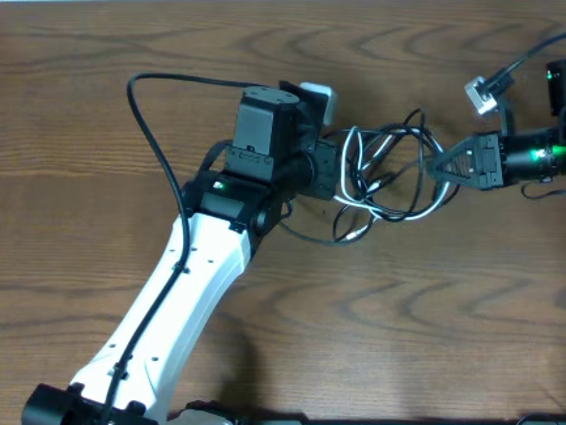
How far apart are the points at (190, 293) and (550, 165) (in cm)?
40.8
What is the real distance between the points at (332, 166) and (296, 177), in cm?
5.5
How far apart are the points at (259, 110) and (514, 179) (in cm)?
30.3
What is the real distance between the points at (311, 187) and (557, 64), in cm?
30.5
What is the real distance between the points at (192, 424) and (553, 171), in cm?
47.5
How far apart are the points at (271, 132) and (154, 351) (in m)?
0.23
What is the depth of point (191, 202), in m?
0.53
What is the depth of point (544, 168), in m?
0.66
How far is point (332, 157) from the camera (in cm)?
68.5
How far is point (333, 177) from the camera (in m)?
0.69
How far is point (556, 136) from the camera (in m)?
0.67
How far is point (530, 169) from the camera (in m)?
0.67
